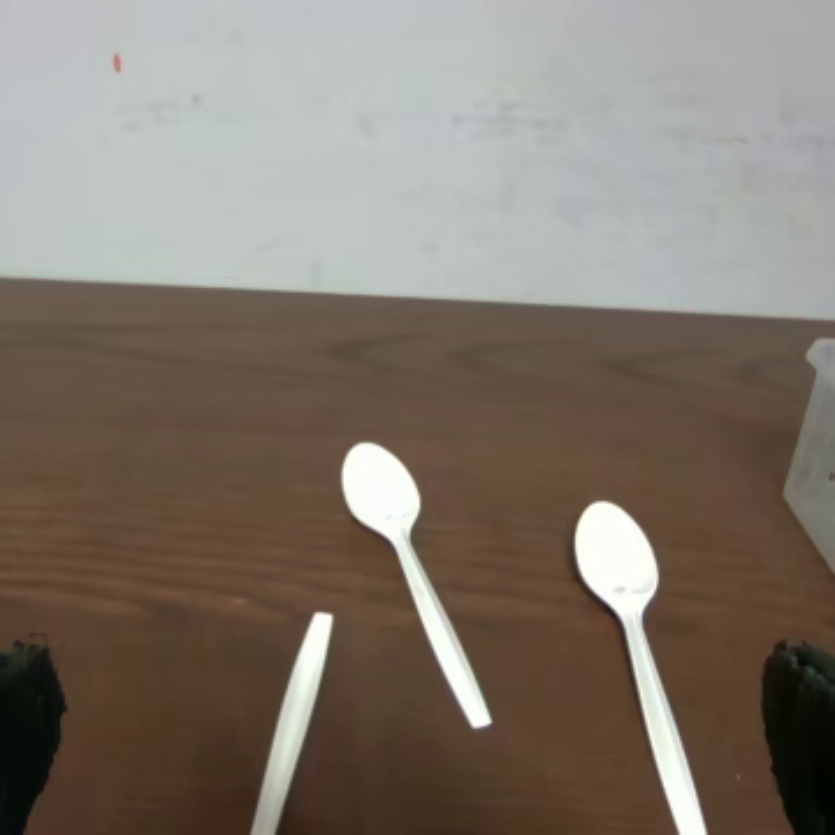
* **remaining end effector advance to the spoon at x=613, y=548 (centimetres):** 22.3
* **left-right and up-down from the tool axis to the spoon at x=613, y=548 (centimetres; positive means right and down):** (+9.9, +14.0)
